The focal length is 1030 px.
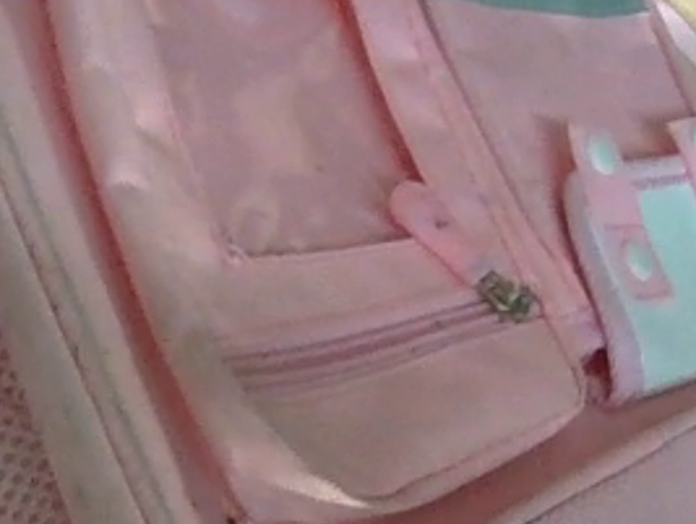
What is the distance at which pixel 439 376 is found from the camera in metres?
0.241

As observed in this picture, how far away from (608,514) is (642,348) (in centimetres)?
6.5

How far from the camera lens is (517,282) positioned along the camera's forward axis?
273 millimetres

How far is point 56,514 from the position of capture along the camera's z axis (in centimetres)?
17.4

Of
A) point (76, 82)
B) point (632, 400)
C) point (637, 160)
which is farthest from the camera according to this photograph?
point (637, 160)

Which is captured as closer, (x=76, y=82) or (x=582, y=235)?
(x=76, y=82)

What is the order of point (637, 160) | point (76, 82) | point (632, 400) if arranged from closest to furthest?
point (76, 82) → point (632, 400) → point (637, 160)

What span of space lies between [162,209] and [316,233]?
0.041 metres

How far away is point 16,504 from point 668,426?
0.552 ft

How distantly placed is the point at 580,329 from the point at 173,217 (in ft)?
0.396

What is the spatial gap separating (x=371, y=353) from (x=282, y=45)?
0.079 m

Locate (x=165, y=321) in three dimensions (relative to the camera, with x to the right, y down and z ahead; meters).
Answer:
(-0.035, 0.012, 0.200)

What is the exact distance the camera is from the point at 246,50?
24.9cm

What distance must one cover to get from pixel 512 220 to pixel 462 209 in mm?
19

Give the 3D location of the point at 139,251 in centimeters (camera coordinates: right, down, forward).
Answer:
(-4.0, -0.1, 20.3)

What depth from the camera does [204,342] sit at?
0.204m

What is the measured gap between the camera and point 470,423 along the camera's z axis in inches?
9.38

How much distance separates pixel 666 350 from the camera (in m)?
0.292

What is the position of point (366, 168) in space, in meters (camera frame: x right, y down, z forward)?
(0.005, -0.022, 0.259)

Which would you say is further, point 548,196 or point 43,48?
point 548,196

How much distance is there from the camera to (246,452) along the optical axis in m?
0.193

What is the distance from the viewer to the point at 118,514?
0.176 m

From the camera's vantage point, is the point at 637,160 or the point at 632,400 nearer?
the point at 632,400
